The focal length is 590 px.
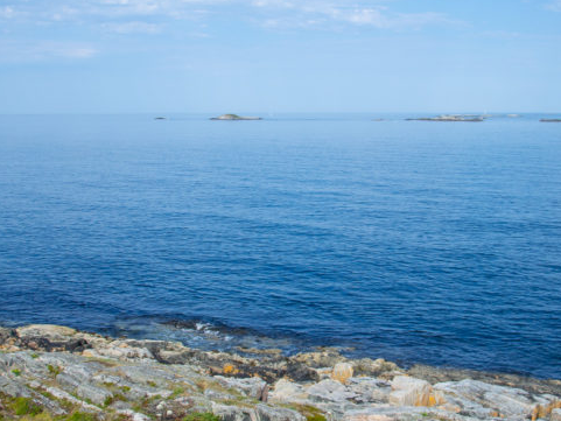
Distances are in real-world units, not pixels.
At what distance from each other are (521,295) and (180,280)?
35.9m

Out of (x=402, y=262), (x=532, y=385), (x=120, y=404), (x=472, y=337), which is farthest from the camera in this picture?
(x=402, y=262)

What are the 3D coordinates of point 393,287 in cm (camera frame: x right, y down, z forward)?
(1210, 820, 6192)

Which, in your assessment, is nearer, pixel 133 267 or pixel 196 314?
pixel 196 314

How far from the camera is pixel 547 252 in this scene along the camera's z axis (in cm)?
7067

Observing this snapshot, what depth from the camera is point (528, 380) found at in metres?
42.3

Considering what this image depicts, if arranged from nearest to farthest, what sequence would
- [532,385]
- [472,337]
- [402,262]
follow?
1. [532,385]
2. [472,337]
3. [402,262]

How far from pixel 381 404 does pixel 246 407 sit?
10329 mm

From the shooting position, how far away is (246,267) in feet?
227

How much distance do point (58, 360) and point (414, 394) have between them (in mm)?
20920

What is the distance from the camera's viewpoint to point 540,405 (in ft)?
116

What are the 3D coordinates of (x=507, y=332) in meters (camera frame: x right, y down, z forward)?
(19.91, 10.73, 50.34)

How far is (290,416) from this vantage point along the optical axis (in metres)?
29.6

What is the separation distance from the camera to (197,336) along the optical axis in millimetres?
52162

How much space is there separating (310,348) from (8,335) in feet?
81.2

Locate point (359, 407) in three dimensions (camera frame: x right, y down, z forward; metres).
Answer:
(4.69, 11.47, 34.22)

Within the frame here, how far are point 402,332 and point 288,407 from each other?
23.1 metres

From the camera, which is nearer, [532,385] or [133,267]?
[532,385]

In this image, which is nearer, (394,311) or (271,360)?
(271,360)

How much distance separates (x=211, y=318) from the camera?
183ft

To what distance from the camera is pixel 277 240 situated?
7979 cm

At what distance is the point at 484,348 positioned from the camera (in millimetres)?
47912

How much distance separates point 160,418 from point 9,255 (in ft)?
175
